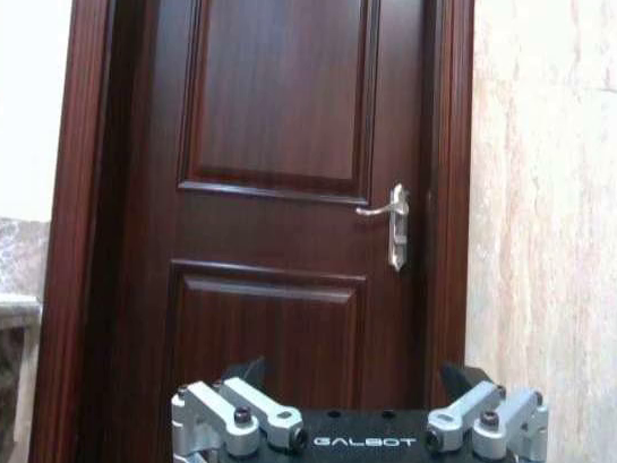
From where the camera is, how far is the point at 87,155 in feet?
2.526

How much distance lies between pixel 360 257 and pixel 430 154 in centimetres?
23.3

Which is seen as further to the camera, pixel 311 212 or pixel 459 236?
pixel 311 212

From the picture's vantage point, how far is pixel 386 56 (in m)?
0.885

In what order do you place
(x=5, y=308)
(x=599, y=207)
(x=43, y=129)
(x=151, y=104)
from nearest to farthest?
(x=5, y=308) < (x=599, y=207) < (x=43, y=129) < (x=151, y=104)

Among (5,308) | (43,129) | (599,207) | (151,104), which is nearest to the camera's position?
(5,308)

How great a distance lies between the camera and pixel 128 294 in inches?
33.65

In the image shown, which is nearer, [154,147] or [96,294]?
[96,294]

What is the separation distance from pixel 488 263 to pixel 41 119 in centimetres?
95.5

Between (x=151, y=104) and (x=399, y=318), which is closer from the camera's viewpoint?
(x=399, y=318)

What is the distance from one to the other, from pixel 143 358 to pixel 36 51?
0.535 m

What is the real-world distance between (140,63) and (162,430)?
638mm

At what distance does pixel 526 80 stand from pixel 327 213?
49.0cm

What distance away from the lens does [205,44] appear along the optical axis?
2.979ft

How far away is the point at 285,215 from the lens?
86.0 cm

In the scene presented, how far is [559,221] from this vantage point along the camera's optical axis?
736 mm

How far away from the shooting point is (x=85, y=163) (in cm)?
76.8

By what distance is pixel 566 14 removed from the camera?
0.780 m

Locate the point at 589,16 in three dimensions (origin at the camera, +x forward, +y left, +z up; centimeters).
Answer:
(77.7, -62.8, 36.1)

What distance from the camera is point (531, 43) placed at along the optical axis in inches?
30.57

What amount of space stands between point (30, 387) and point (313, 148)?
67.9 centimetres

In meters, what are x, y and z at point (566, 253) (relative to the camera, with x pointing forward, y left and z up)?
(0.729, -0.547, -0.034)

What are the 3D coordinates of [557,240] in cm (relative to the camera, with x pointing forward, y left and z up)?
(73.2, -52.9, -1.4)
